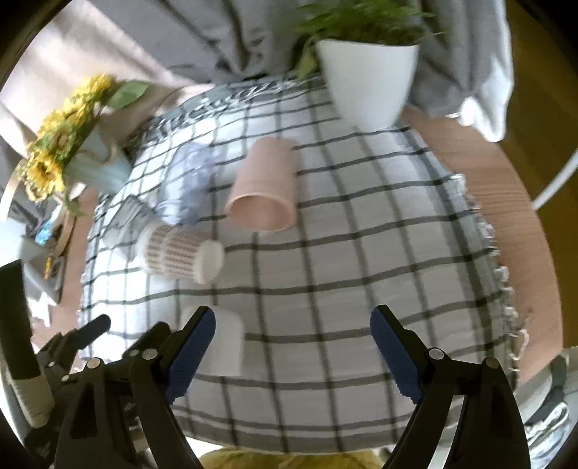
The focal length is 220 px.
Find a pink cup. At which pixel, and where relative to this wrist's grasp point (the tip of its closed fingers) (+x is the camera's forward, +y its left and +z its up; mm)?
[265,188], offset (84, 27, 95)

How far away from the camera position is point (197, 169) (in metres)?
0.34

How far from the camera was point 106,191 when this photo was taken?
0.37 metres

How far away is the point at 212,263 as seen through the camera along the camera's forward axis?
0.24 meters

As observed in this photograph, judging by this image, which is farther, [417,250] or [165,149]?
[165,149]

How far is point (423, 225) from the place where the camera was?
0.760 ft

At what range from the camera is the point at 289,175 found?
240 millimetres

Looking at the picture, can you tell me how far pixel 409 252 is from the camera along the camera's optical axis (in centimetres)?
22.5

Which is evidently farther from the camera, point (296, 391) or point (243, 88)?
point (243, 88)

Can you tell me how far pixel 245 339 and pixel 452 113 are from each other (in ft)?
1.61

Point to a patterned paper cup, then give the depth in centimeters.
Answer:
(177, 252), 22.0 centimeters

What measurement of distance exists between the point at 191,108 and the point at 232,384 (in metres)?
0.52

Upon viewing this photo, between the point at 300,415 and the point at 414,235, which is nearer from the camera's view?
the point at 300,415

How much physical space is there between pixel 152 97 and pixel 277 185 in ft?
1.46

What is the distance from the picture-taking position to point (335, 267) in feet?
0.78

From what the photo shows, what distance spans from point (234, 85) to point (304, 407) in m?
0.56

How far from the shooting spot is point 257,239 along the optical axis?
0.882 ft

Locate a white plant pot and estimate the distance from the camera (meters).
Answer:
(368,77), 0.210 meters

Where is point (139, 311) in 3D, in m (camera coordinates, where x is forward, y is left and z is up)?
(0.268, 0.228, -0.097)

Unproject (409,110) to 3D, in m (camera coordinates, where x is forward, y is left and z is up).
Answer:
(0.311, -0.215, 0.251)
